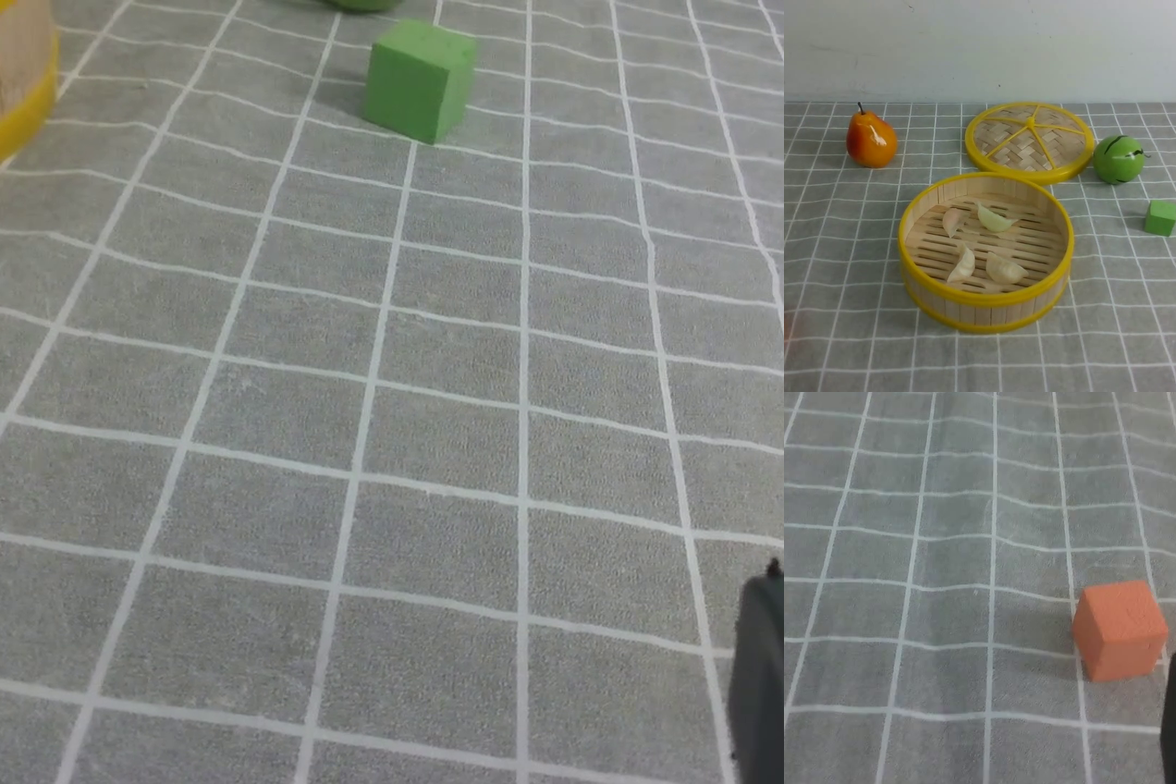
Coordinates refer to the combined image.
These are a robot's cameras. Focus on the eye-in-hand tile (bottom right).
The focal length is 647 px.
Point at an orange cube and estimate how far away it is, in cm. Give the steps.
Pixel: (1120, 628)
Endpoints: (1112, 583), (1127, 678)
Apparent size = sqrt((1127 - 1112)**2 + (678 - 583)**2) = 96 px
Actual size ~ 5.0 cm
Distance = focal length * actual size / apparent size = 647 * 5.0 / 96 = 33.7 cm
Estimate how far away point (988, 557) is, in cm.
38.6
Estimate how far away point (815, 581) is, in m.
0.362
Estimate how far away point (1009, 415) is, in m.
0.493
